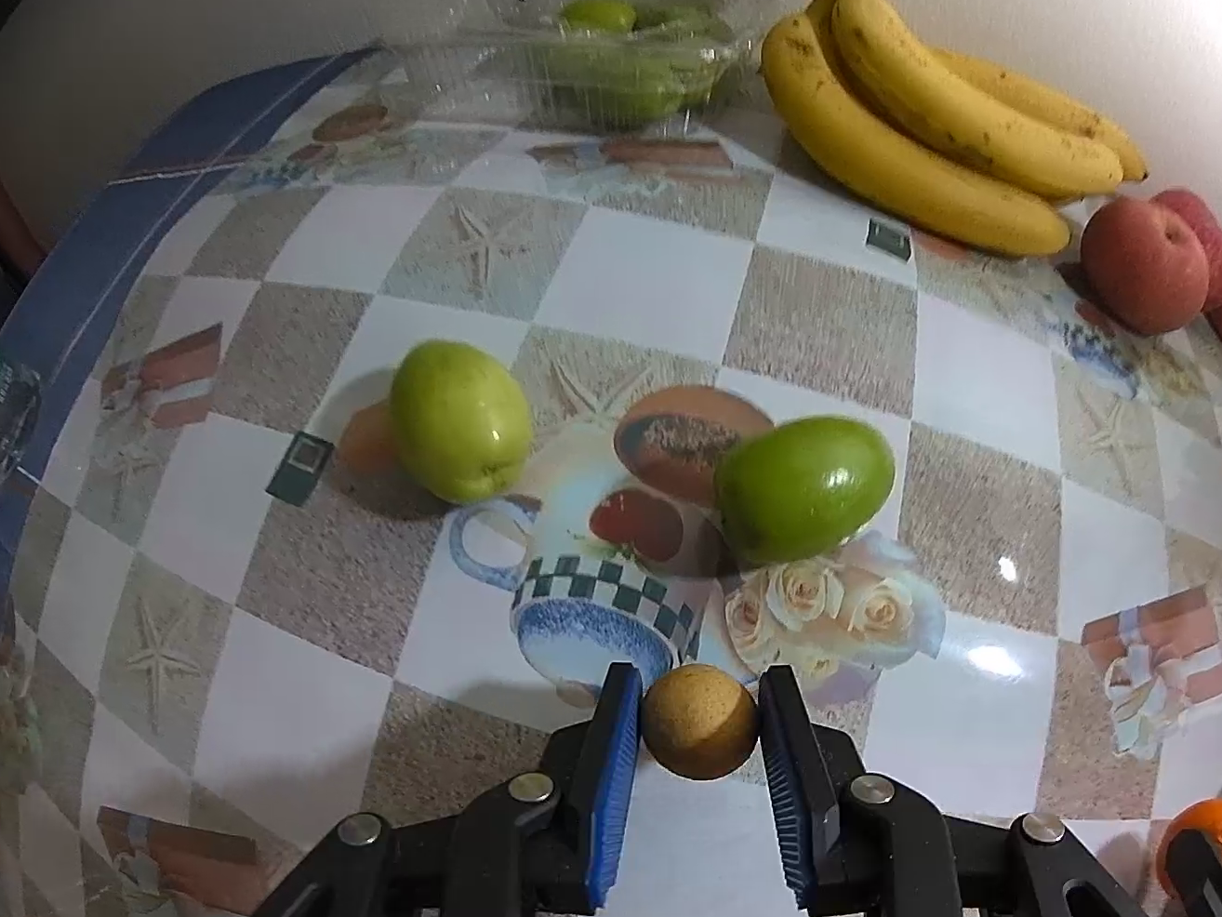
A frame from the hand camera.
1. The green mango located at column 800, row 489: how wide (centimetres)?
3.4 cm
2. Tell me how far it is between the small tan round fruit located at column 701, row 720 and the green mango located at column 800, row 489. I need it in centimetres.
5.9 cm
3. I'd like the distance from the camera to the green mango located at column 800, row 489. I need it in centimetres.
13.4 cm
